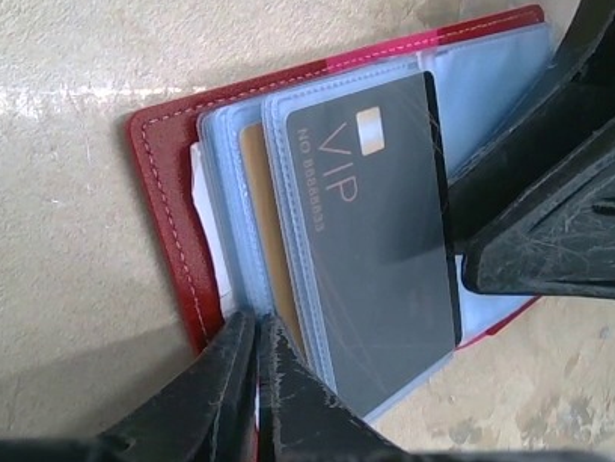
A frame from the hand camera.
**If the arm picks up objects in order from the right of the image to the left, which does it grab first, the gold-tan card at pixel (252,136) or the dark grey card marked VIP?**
the dark grey card marked VIP

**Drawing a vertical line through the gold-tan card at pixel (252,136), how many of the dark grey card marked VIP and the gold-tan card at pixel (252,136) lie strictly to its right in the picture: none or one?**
one

